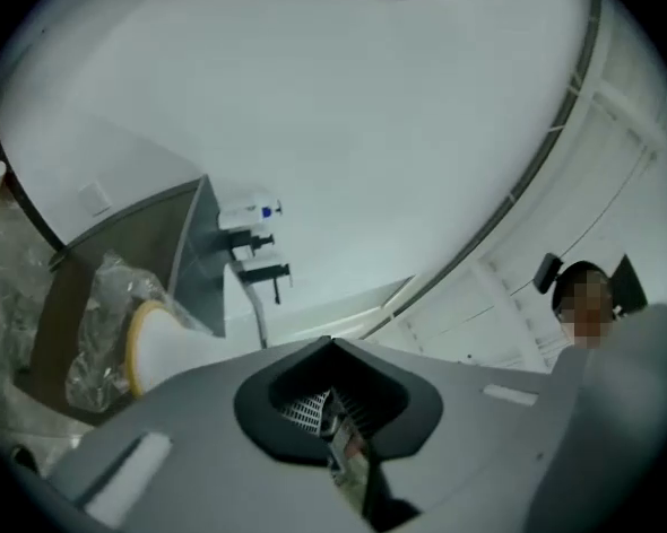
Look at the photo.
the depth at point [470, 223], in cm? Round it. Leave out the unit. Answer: 107
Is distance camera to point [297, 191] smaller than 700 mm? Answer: Yes
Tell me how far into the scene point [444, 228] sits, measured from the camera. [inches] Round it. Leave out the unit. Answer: 38
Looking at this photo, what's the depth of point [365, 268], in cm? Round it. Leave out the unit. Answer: 103
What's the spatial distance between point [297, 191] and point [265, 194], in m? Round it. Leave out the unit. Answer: 0.09
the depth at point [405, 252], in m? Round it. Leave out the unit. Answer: 1.04
